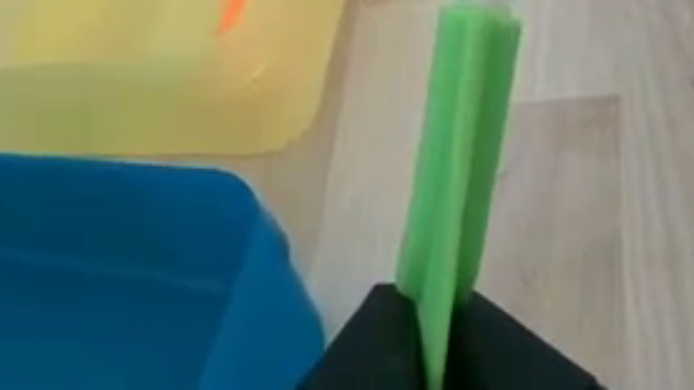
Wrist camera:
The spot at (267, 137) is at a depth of 28.2 cm.
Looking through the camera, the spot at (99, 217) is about 25.2 cm away.
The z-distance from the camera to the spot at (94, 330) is 27.8 cm.
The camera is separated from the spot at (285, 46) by 26.4 cm.
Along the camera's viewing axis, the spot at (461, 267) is 9.8 cm out.
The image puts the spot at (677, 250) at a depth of 22.4 cm.
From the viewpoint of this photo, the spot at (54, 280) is 29.6 cm away.
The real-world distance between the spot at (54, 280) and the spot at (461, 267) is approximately 23.3 cm.
